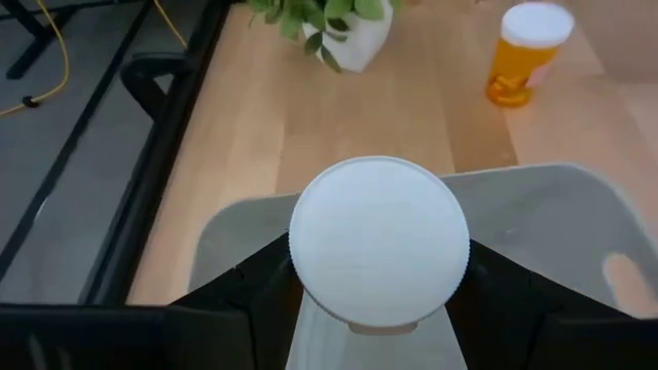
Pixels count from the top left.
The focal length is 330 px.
Which side of the white cap near [380, 231], right or left as the camera sees it, would you poke so that it slides closer to the orange pill bottle near [538, 22]? Answer in JSON.
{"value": "left"}
Does reaching the orange pill bottle near [538, 22] with the camera take a longer move than reaching the white cap near [380, 231]? Answer in JSON.
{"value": "yes"}
Using a heat-style depth colormap where near is light and far is dark, would the white cap near [380, 231] or the orange pill bottle near [538, 22] be the lighter patch? Answer the orange pill bottle near [538, 22] or the white cap near [380, 231]. Answer in JSON.
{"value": "the white cap"}
To push the orange pill bottle near [538, 22] toward the white cap near [380, 231], should I put my hand on the left or right side of the orange pill bottle near [538, 22], as seen from the camera? Answer in JSON.
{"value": "right"}
